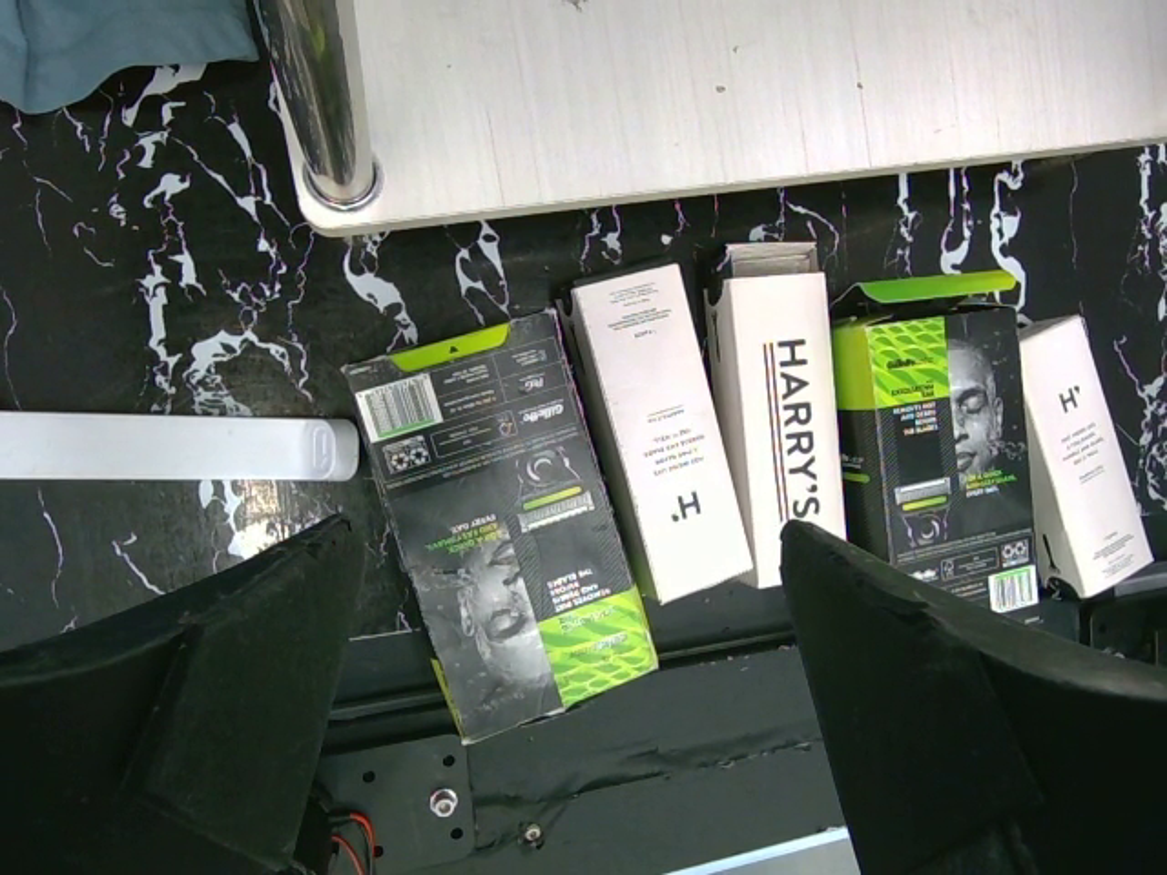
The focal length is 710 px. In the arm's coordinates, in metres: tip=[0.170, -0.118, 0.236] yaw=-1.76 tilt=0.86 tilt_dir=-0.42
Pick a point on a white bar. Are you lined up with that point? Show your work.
White bar: pixel (42, 445)
Spot straight below the gripper: (481, 474)
Error right in the picture ≈ -0.185 m
Error up in the picture ≈ 0.011 m
Picture right, in the arm's axes = (cos(yaw), sin(yaw)) = (cos(-1.76), sin(-1.76)) = (-0.188, -0.982)
Picture up, in the arm's axes = (-sin(yaw), cos(yaw)) = (0.982, -0.188)
Move = error right * picture right + error up * picture up = -0.185 * (-0.188, -0.982) + 0.011 * (0.982, -0.188) = (0.046, 0.180) m
New position = tip + move = (0.170, -0.118) + (0.046, 0.180) = (0.216, 0.062) m
Length of the move = sqrt(0.046^2 + 0.180^2) = 0.186 m
Lined up (within 0.02 m)? 0.186 >= 0.02, so no
